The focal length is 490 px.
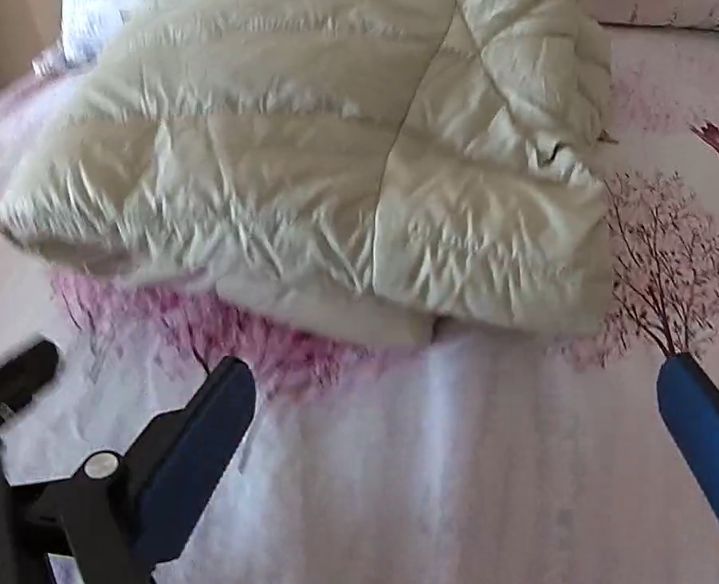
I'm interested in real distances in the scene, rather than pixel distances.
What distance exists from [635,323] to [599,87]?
149 millimetres

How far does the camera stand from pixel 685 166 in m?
0.225

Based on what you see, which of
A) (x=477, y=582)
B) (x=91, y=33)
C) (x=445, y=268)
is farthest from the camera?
(x=91, y=33)

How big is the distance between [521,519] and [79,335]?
20.6cm

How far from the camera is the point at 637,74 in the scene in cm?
29.0

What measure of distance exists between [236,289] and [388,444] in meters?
0.078

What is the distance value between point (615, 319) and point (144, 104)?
0.214m

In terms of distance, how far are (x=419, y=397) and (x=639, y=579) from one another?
0.328 ft

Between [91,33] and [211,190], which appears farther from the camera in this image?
[91,33]

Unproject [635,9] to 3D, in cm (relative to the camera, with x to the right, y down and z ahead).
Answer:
(23.0, -24.2, 31.9)

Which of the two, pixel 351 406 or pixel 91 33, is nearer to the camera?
pixel 351 406

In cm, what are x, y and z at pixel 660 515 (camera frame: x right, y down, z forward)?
(9.3, 7.8, 12.7)

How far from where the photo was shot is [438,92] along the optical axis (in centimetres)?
18.3

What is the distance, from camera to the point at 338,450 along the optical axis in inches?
6.46

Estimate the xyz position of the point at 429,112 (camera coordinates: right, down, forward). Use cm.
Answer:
(2.6, -7.0, 18.0)

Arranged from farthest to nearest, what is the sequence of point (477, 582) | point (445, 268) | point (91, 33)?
point (91, 33) → point (445, 268) → point (477, 582)

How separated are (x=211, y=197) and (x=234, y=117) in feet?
0.112

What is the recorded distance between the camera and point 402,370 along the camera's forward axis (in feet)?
0.590

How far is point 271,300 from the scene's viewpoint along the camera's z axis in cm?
17.5

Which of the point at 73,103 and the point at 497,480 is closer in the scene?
the point at 497,480

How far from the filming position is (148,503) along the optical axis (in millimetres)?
75

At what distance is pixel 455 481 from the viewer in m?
0.151

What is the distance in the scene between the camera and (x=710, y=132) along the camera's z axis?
0.239 metres
